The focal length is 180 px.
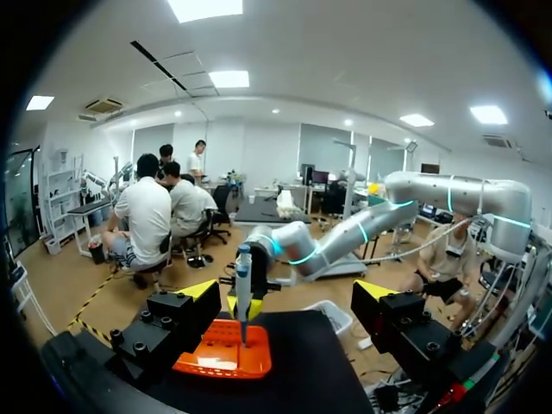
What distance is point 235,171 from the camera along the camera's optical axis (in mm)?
4804

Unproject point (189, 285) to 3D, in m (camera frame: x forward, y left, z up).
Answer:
(1.689, 1.032, -0.764)

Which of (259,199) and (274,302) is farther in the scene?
(259,199)

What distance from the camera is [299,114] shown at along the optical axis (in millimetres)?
3888

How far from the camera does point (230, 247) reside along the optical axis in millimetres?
2704

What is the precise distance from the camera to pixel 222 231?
10.050ft

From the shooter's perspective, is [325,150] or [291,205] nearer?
[291,205]

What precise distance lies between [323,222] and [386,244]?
1553 mm

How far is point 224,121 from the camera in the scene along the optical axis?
4389 mm

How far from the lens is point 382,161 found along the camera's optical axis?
5498mm

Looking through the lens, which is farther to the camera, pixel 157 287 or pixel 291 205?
pixel 291 205

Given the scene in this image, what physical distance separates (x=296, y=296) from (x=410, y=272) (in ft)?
5.95

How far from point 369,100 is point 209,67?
2.73 m

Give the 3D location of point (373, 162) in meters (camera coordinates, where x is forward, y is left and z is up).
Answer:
(5.465, -2.963, 1.774)

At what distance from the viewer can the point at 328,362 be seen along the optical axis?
37.6 cm

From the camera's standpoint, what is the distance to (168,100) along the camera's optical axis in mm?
2608

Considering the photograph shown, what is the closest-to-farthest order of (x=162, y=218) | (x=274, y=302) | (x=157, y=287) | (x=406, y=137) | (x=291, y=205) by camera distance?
1. (x=162, y=218)
2. (x=157, y=287)
3. (x=274, y=302)
4. (x=291, y=205)
5. (x=406, y=137)

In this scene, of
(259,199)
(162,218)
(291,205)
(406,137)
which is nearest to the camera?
(162,218)

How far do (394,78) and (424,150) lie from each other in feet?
15.69

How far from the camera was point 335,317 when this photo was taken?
1.23 m

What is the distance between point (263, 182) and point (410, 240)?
162.01 inches

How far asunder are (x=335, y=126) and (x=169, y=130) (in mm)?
4856

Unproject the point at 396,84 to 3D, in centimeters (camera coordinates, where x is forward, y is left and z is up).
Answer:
(173.1, -158.1, 185.0)
